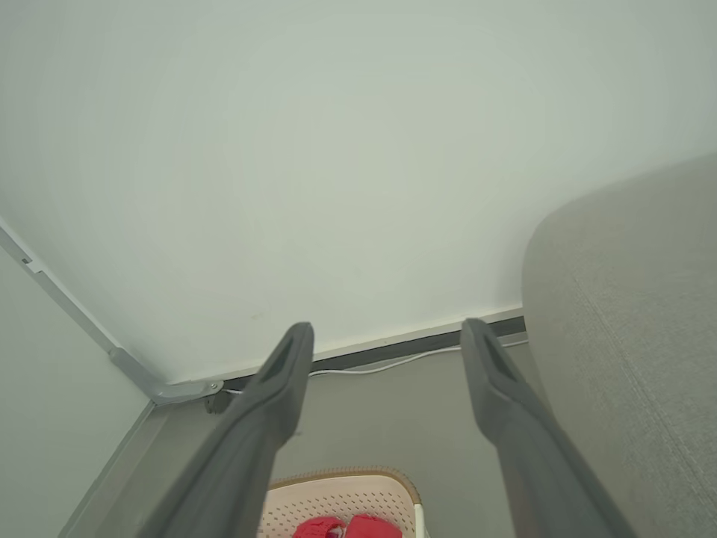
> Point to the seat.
(710,314)
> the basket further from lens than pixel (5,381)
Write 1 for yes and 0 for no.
0
